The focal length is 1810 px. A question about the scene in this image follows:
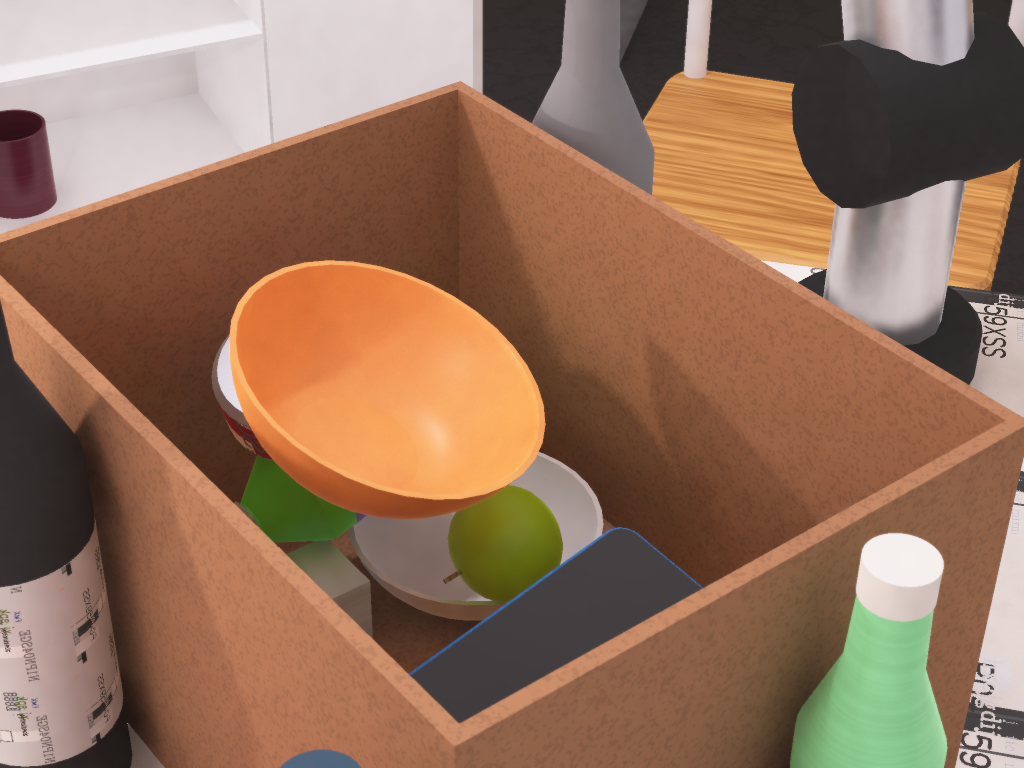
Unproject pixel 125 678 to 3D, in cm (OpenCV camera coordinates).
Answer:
(-18.9, 14.4, 88.8)

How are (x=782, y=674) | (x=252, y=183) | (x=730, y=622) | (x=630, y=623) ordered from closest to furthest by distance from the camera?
(x=730, y=622) → (x=782, y=674) → (x=630, y=623) → (x=252, y=183)

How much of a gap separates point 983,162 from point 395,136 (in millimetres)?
348

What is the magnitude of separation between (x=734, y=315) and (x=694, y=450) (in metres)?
0.096

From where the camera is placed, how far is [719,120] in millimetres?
2171

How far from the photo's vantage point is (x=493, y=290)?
1.051m

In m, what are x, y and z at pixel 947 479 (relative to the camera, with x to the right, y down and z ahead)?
(0.177, 0.039, 0.736)

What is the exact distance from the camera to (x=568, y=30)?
969 mm

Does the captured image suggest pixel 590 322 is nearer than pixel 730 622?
No

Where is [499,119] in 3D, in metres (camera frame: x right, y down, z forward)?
(-0.007, -0.143, 0.982)

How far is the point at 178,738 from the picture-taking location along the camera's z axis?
0.853m

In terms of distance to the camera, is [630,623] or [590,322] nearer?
[630,623]

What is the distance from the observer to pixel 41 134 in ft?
6.694

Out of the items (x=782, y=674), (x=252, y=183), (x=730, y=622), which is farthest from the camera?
(x=252, y=183)

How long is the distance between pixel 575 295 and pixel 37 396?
0.326 metres

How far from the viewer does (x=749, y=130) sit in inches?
84.70

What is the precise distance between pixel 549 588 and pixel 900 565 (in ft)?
0.569

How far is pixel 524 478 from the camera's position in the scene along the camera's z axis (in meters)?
1.032

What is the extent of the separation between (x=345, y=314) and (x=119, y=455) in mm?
160

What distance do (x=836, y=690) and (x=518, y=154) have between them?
0.389 m

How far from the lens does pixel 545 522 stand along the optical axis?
90.3 cm

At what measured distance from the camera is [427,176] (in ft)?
3.352
